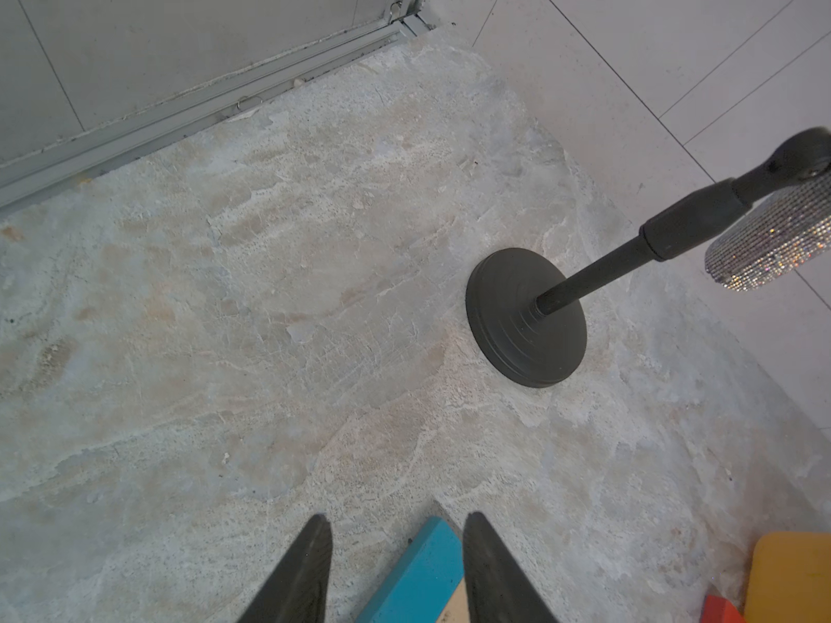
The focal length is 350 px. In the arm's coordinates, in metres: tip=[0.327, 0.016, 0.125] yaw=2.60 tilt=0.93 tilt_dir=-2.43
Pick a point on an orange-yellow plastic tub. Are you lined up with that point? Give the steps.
Orange-yellow plastic tub: pixel (806, 587)
Going straight down, the gripper lands at: (320, 504)
Error right in the image ~ 0.349 m
Error up in the image ~ -0.058 m
Image right, in the arm's axes = (cos(yaw), sin(yaw)) = (cos(2.60), sin(2.60)) = (-0.857, 0.516)
Image up, in the arm's axes = (-sin(yaw), cos(yaw)) = (-0.516, -0.857)
Move = error right * image right + error up * image up = 0.349 * (-0.857, 0.516) + (-0.058) * (-0.516, -0.857) = (-0.269, 0.230) m
Goal = tip + move = (0.327, 0.016) + (-0.269, 0.230) = (0.058, 0.246) m
Length of the move = sqrt((-0.269)**2 + 0.230**2) = 0.354 m
Lined up (within 0.02 m)? 0.354 >= 0.02, so no
